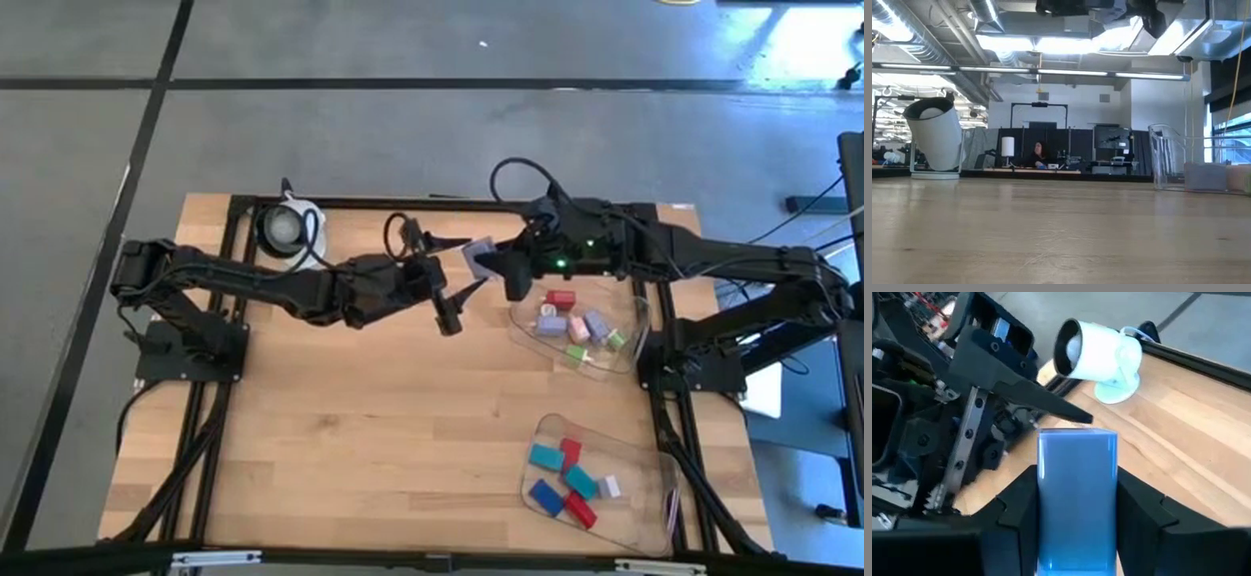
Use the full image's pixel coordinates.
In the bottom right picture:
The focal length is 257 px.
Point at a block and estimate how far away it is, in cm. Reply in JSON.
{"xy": [1077, 474], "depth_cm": 8.5}
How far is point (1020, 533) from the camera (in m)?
0.062
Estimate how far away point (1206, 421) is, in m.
0.429
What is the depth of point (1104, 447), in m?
0.085
